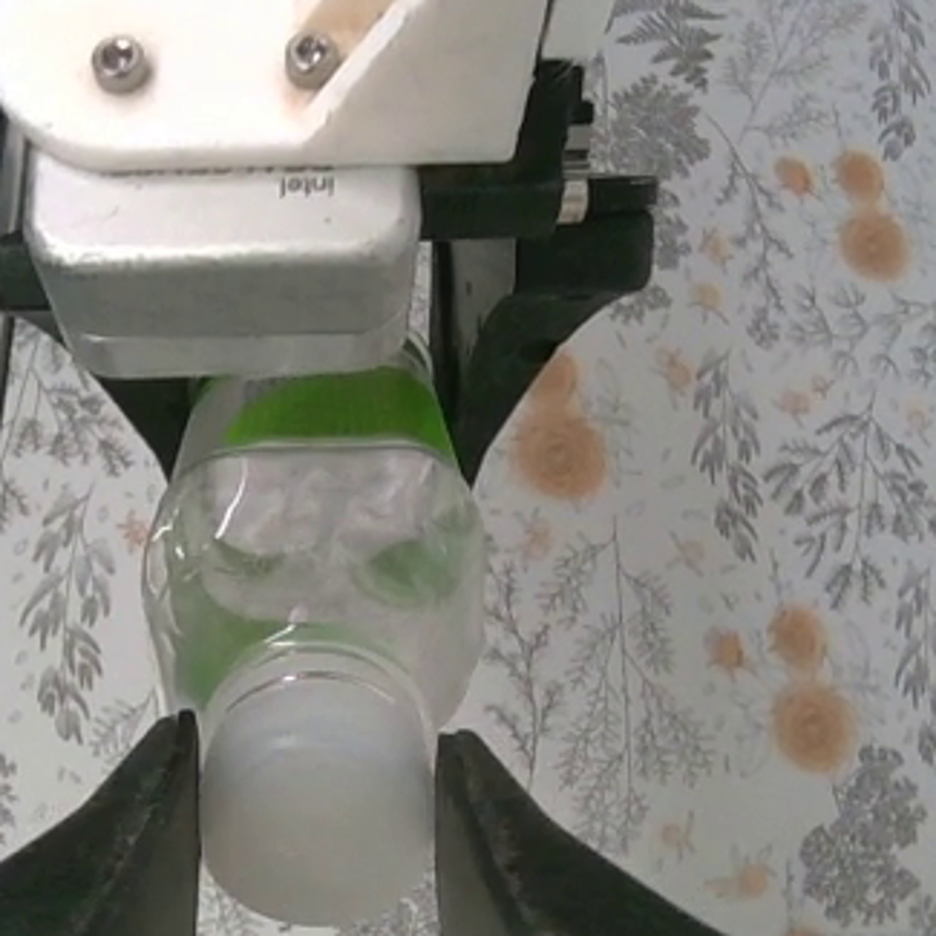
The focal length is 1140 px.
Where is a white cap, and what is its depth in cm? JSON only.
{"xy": [315, 756], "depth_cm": 14.8}
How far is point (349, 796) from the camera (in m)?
0.149
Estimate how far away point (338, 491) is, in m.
0.184
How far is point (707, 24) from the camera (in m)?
0.608
